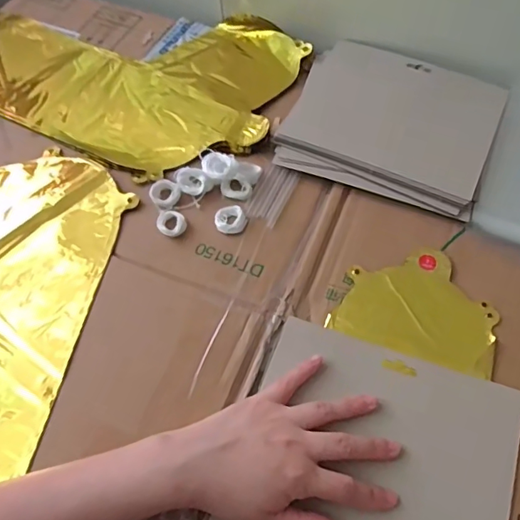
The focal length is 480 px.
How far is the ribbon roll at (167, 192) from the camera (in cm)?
44.3
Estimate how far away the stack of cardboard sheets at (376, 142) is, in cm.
49.1
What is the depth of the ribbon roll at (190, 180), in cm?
45.1
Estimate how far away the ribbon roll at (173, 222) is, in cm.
43.2
